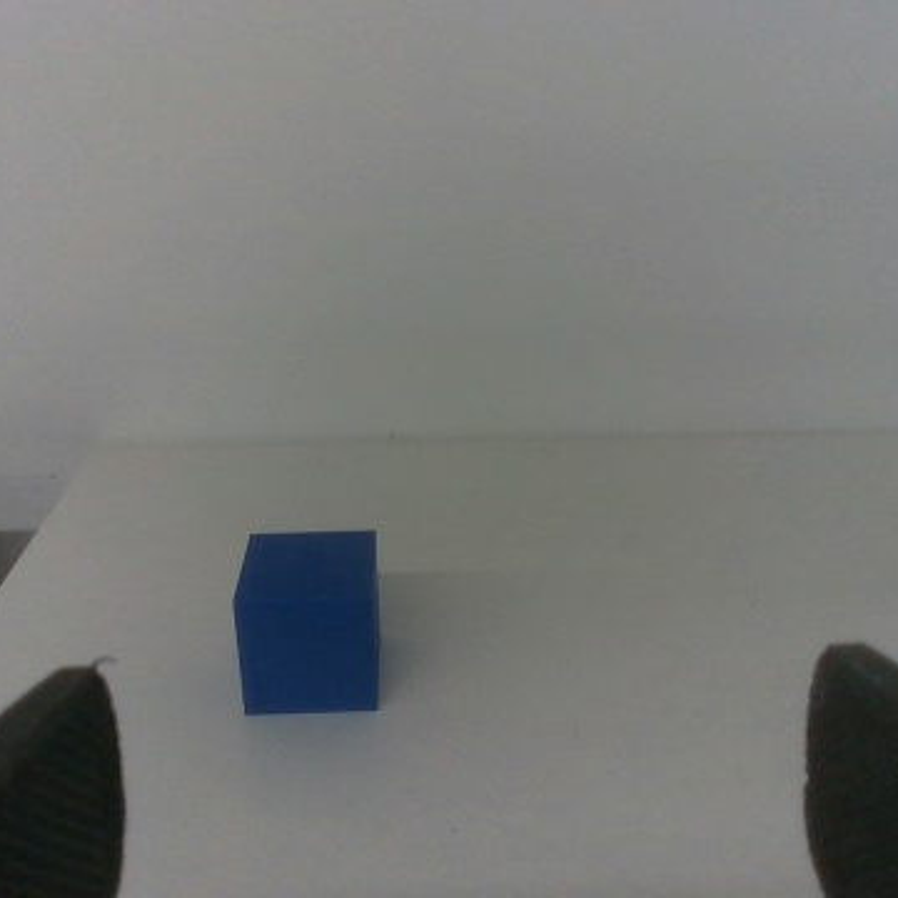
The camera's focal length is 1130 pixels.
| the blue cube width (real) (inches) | 2.0 |
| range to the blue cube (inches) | 16.4 |
